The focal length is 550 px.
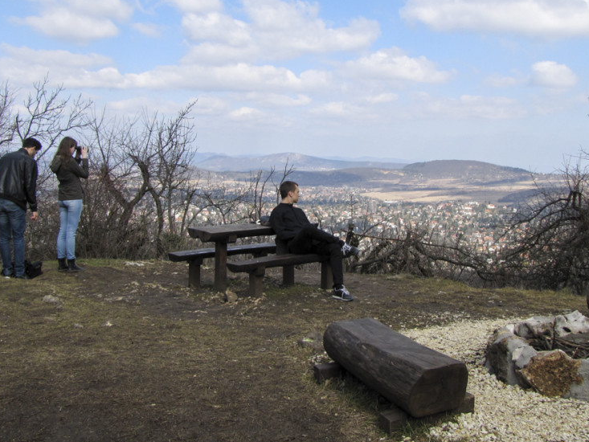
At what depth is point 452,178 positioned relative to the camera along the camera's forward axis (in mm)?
26189

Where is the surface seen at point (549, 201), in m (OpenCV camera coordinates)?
(4.42, -0.34, 9.28)

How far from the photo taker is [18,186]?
6.78m

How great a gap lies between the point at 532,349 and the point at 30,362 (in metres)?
3.68

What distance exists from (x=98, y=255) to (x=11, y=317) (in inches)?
201

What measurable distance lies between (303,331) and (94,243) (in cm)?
670

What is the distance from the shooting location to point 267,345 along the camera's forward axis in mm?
4763

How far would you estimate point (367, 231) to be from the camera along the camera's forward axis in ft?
33.7

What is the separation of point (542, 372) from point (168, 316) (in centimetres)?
371

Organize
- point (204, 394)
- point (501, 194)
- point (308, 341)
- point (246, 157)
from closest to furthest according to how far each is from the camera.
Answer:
point (204, 394) → point (308, 341) → point (501, 194) → point (246, 157)

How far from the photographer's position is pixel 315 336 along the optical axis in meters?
4.88

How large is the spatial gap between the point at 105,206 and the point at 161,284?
13.2ft

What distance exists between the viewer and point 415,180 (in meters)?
26.6

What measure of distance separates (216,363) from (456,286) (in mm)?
4522

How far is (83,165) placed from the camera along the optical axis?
7441 millimetres

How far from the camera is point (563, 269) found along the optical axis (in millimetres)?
9188

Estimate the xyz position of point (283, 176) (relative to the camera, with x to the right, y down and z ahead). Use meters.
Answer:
(-0.24, -0.98, 11.90)

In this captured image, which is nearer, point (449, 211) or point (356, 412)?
point (356, 412)

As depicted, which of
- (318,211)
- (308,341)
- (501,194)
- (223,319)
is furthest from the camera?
(501,194)

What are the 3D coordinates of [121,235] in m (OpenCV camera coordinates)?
(-3.37, 0.27, 10.85)

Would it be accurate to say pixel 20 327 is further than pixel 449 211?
No

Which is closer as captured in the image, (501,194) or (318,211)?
(318,211)

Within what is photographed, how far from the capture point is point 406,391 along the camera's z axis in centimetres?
302
